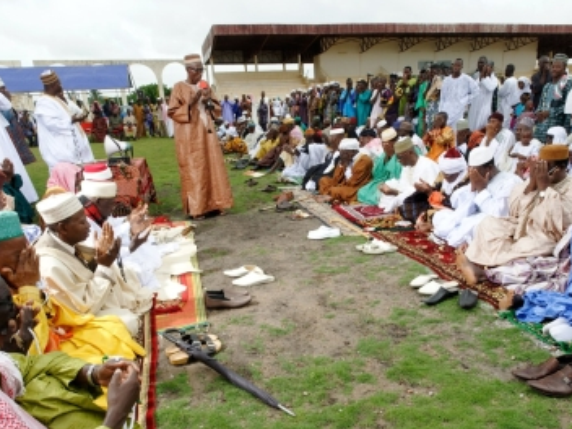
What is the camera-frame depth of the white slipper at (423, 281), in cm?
492.2
